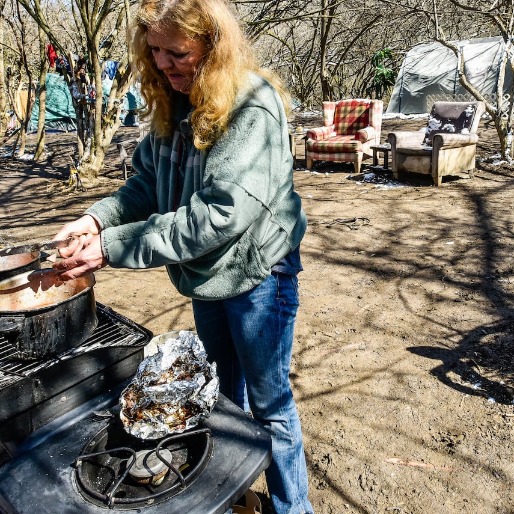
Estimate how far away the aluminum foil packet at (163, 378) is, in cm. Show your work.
Opposite edges: (179, 331), (179, 432)
Actual span: about 27.9 cm
Span in the image = 432 - 331 = 101 px
Focal length: about 490 px
Distance = focal length * actual span / span in the image = 490 * 27.9 / 101 = 135.4 cm
